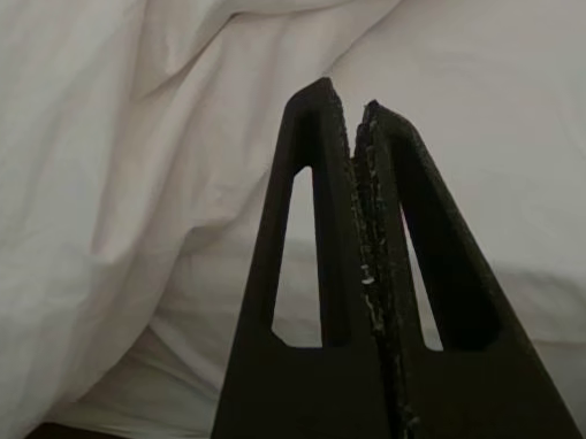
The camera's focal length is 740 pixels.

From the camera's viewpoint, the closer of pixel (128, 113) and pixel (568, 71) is pixel (128, 113).
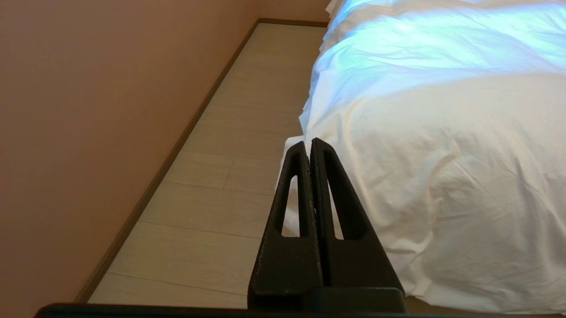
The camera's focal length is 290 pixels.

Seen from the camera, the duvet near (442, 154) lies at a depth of 52.4 cm.
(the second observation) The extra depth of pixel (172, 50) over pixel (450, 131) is 68.3 cm.
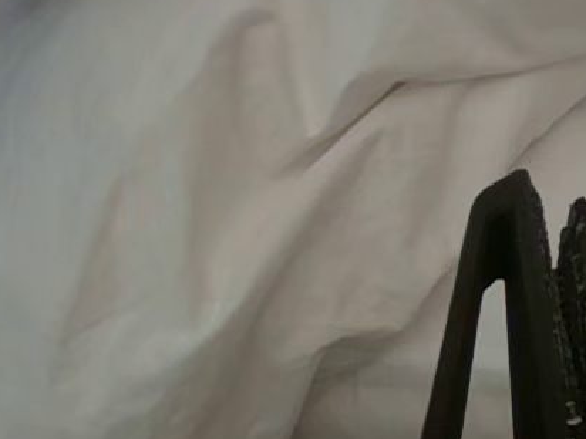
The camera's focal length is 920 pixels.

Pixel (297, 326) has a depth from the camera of 40.0 cm.
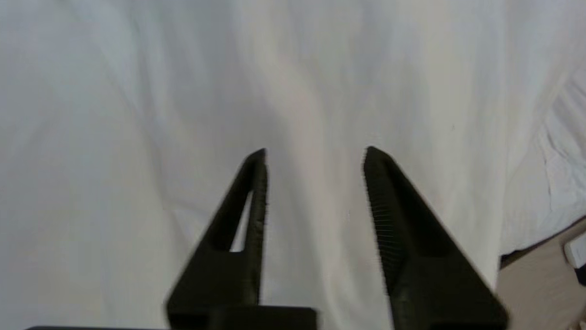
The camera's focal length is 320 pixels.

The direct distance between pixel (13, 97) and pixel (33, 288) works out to 11.6 cm.
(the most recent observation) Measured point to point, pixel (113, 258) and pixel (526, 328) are 66.1 cm apart.
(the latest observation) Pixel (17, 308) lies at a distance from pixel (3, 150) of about 9.3 cm.
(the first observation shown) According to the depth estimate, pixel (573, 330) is 45.6 cm from the camera.
